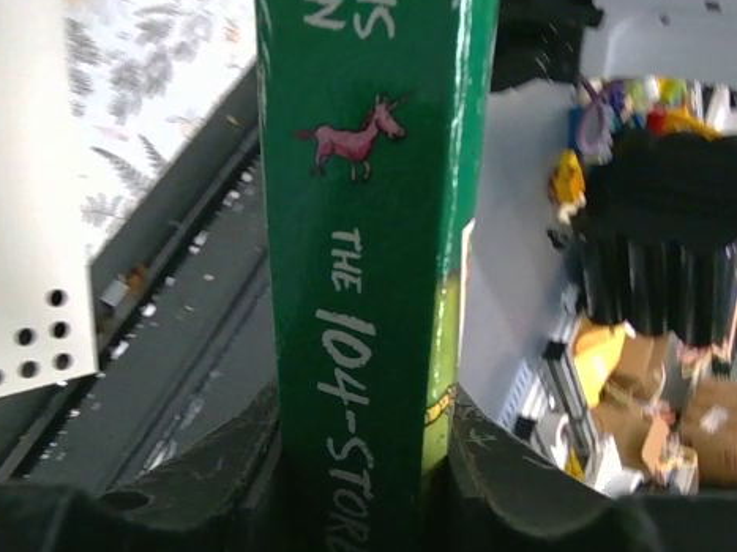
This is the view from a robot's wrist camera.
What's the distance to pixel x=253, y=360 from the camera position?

0.430 metres.

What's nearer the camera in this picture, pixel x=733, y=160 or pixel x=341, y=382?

Pixel x=341, y=382.

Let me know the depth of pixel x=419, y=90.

0.068 metres.

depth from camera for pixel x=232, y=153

0.403 metres.

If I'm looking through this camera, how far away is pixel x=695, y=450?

3.459 metres.

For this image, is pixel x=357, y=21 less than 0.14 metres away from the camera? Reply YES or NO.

YES.

